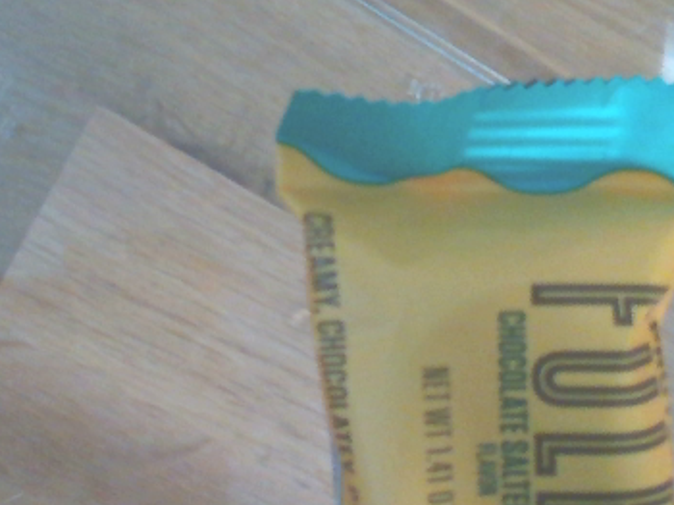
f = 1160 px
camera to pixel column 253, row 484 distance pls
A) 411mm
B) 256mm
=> B
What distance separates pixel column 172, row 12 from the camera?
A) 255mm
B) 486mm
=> A
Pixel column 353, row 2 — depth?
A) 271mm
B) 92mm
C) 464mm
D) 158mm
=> A
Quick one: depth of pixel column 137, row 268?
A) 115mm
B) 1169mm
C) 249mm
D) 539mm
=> C
